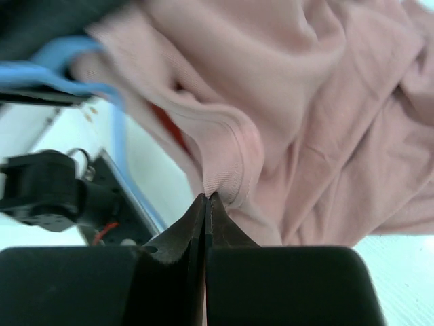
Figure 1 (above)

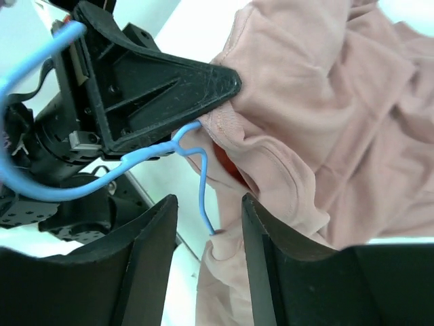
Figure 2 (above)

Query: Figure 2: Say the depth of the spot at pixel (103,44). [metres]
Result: 0.174
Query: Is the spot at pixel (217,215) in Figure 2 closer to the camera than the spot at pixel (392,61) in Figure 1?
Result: No
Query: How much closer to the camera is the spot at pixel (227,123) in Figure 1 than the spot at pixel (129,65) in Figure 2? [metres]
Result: 0.033
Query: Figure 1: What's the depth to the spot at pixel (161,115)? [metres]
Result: 0.132
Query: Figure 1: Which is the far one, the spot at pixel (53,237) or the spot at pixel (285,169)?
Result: spot at pixel (53,237)
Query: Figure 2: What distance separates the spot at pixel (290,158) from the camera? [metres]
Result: 0.160
